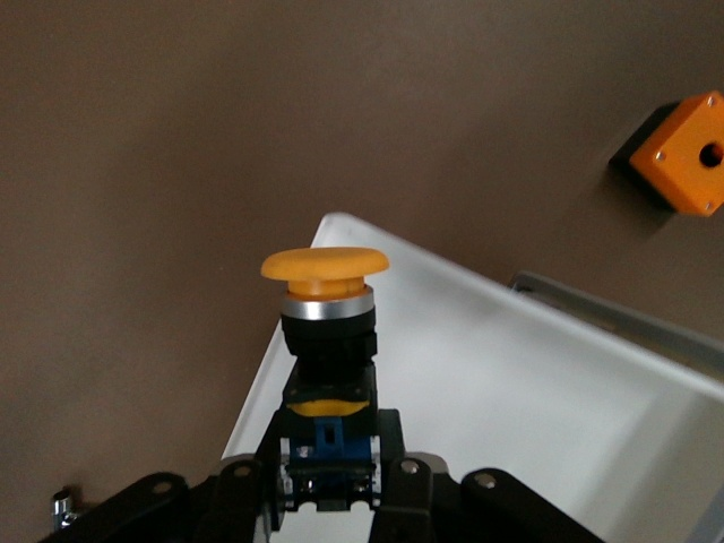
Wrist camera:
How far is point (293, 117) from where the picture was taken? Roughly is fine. Approximately 0.41 m
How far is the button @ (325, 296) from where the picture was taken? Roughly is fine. Approximately 0.13 m
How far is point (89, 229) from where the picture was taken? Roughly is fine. Approximately 0.42 m
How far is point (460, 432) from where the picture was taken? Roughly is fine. Approximately 0.24 m
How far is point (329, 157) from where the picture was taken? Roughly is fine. Approximately 0.42 m
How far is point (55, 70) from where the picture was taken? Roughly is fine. Approximately 0.39 m
